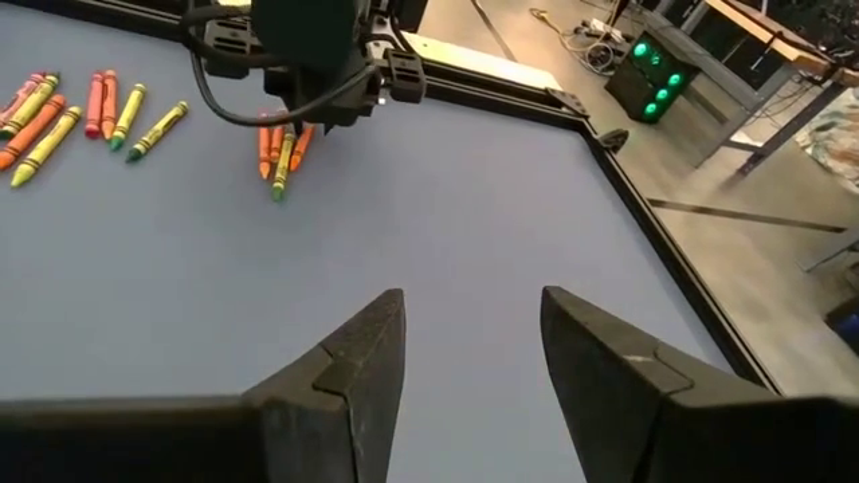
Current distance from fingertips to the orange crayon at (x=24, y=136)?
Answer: 37.4 cm away.
